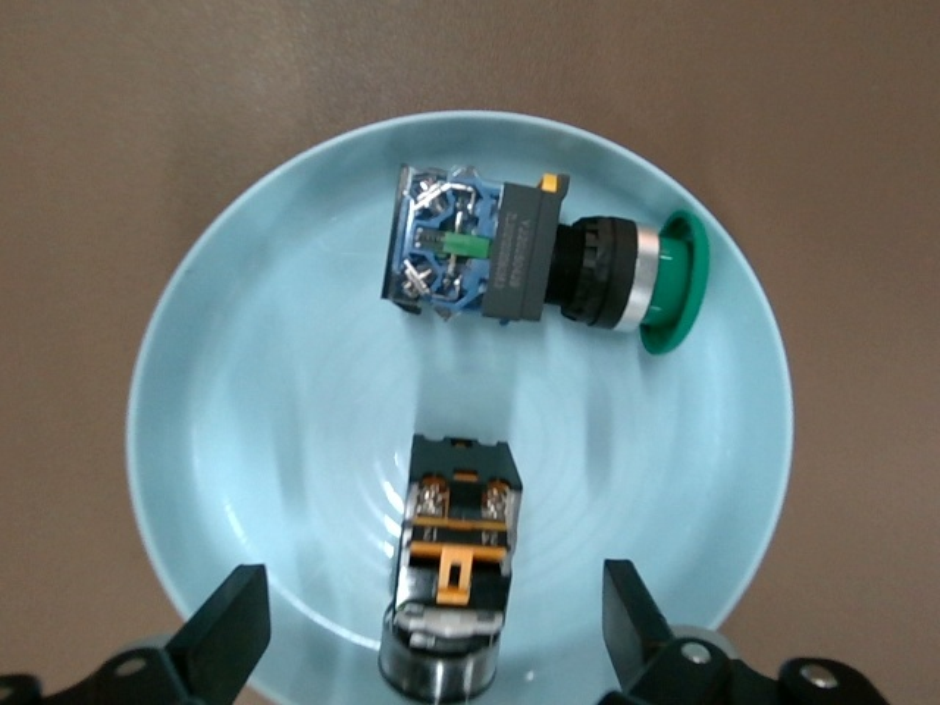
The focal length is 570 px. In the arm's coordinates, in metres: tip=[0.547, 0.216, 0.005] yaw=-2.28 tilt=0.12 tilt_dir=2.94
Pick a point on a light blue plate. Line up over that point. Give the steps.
Light blue plate: at (219, 441)
Spot straight below the gripper: (438, 574)
Gap right in the image ≈ -0.064 m
Gap up in the image ≈ 0.037 m
Image right, in the arm's axes = (cos(yaw), sin(yaw)) = (cos(-2.28), sin(-2.28)) = (-0.651, -0.759)
Image up, in the arm's axes = (-sin(yaw), cos(yaw)) = (0.759, -0.651)
Move = gap right · image right + gap up · image up = -0.064 · (-0.651, -0.759) + 0.037 · (0.759, -0.651) = (0.070, 0.024) m
Target = tip + move = (0.547, 0.216) + (0.070, 0.024) = (0.617, 0.240) m
Distance to move = √(0.070² + 0.024²) = 0.074 m
Already lined up (within 0.02 m)? 0.074 ≥ 0.02, so no
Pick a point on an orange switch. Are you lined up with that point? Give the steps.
Orange switch: at (457, 566)
Spot straight below the gripper: (438, 574)
Gap right in the image ≈ 0.005 m
Gap up in the image ≈ 0.012 m
Image right, in the arm's axes = (cos(yaw), sin(yaw)) = (cos(-2.28), sin(-2.28)) = (-0.651, -0.759)
Image up, in the arm's axes = (-sin(yaw), cos(yaw)) = (0.759, -0.651)
Move = gap right · image right + gap up · image up = 0.005 · (-0.651, -0.759) + 0.012 · (0.759, -0.651) = (0.006, -0.012) m
Target = tip + move = (0.547, 0.216) + (0.006, -0.012) = (0.553, 0.204) m
Distance to move = √(0.006² + (-0.012)²) = 0.013 m
Lined up (within 0.02 m)? 0.013 < 0.02, so yes
